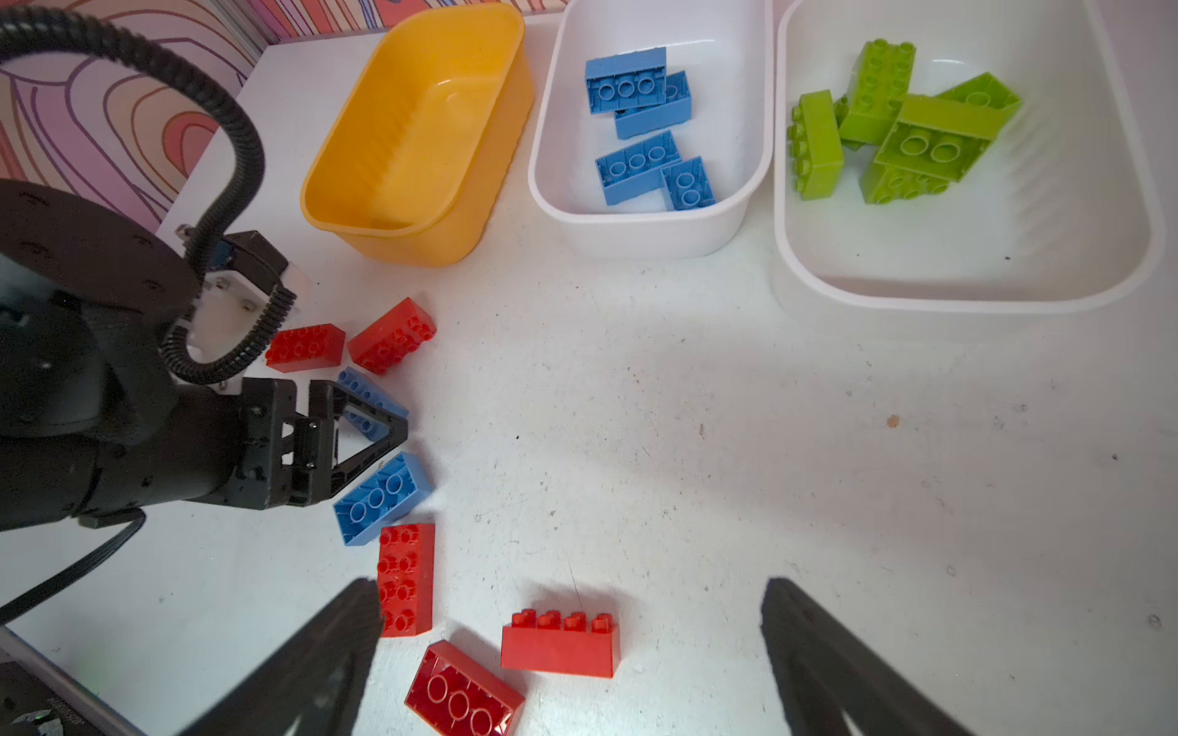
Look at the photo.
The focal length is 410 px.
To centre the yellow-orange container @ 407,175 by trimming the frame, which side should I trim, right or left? right
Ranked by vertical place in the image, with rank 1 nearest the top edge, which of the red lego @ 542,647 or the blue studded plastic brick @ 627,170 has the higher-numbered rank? the red lego
